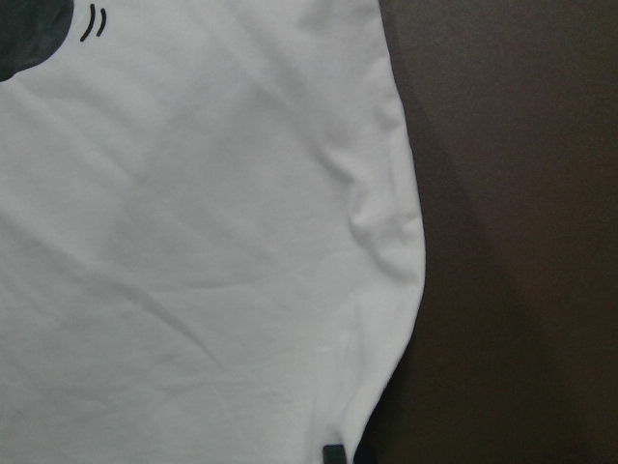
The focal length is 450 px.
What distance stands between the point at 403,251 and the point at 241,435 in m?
0.12

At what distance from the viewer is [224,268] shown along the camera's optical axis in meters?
0.23

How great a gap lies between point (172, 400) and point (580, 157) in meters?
0.23

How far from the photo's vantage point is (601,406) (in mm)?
196

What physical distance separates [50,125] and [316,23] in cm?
15.6

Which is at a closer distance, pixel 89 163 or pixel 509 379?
pixel 509 379

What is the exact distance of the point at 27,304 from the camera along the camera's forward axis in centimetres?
24.6

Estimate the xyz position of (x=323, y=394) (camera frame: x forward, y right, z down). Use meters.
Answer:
(0.216, 0.007, 0.079)

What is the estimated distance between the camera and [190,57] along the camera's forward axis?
0.23 metres

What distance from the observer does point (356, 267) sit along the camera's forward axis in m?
0.22

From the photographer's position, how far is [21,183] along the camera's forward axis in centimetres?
24.9

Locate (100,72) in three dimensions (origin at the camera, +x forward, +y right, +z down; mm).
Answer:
(243, -114, -86)

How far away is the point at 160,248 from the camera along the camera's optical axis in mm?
234

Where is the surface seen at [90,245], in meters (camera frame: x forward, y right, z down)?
(0.241, -0.119, 0.008)

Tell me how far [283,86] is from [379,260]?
99mm

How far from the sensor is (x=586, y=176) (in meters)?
0.20

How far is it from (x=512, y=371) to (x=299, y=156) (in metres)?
0.14

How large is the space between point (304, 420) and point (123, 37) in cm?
22.2

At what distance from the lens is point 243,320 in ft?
0.74

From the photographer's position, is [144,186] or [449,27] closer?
[449,27]

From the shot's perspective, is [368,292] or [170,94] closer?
[368,292]
